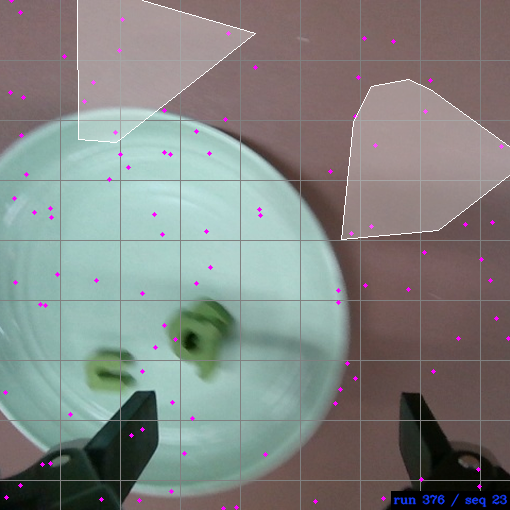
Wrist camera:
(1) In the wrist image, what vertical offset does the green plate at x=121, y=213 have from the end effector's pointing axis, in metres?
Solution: Up: 0.082 meters.
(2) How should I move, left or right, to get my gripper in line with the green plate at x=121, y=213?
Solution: Left.
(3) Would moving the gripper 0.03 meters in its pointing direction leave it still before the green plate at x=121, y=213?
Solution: Yes.
